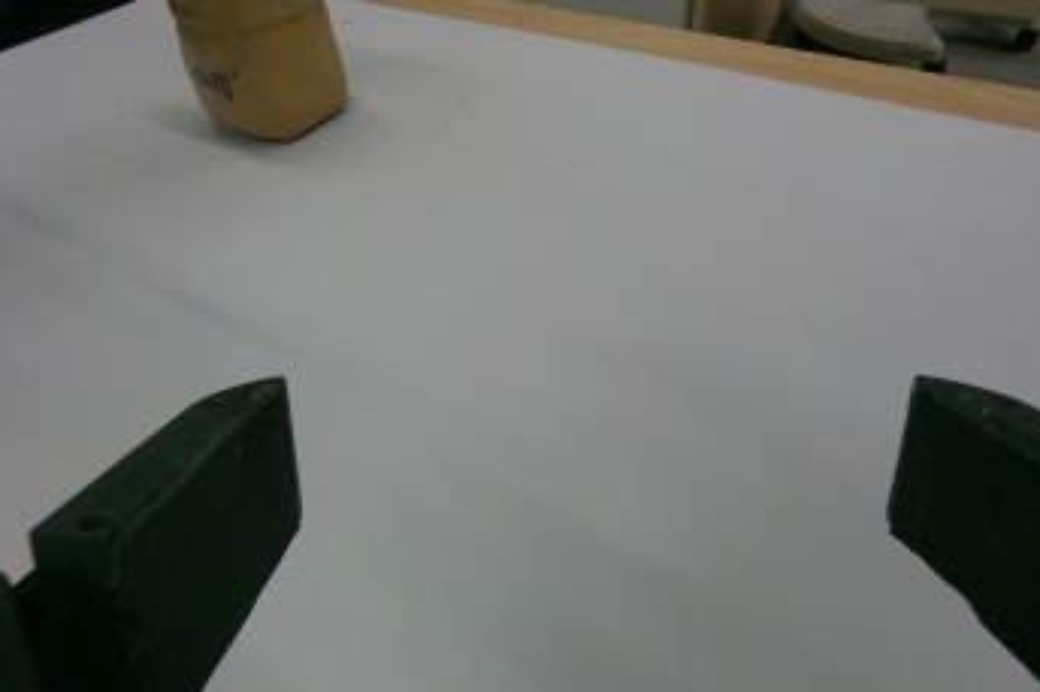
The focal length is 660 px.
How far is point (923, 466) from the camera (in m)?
0.09
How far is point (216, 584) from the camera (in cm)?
7.1
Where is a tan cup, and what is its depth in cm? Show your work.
Position in the image: (261, 52)
Edge pixels: (188, 71), (343, 71)
Span in the image = 343 − 188 = 155 px
True span ≈ 7.6 cm
Depth = focal length × true span / span in the image = 660 × 7.6 / 155 = 32.4 cm
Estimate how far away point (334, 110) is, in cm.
36.0
